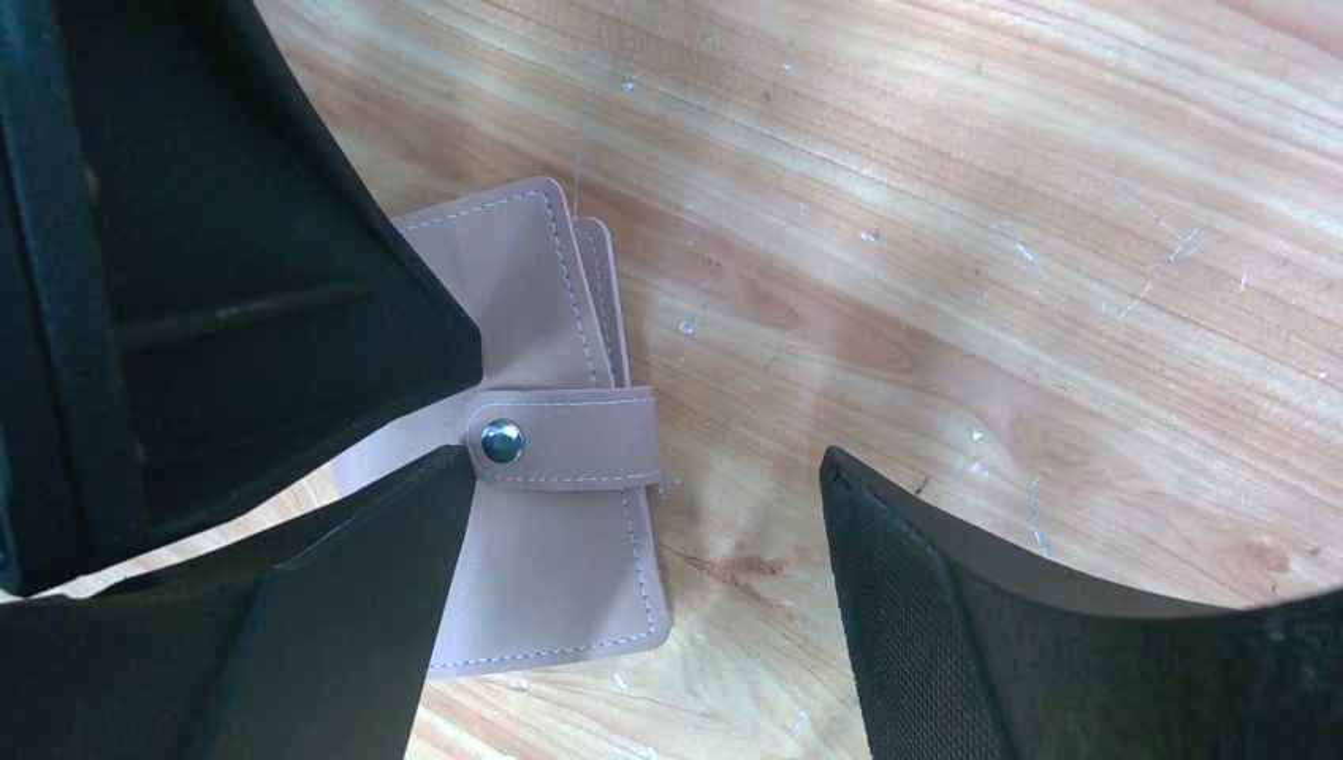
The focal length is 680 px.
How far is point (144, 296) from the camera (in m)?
0.080
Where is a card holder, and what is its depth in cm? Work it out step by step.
Pixel: (556, 600)
Edges: (458, 201), (530, 668)
Apparent span = sqrt((530 - 458)**2 + (668 - 201)**2) = 473 px
Real span ~ 10.7 cm
Depth = focal length * real span / apparent span = 680 * 10.7 / 473 = 15.4 cm
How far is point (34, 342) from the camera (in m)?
0.062
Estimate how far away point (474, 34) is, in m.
0.159
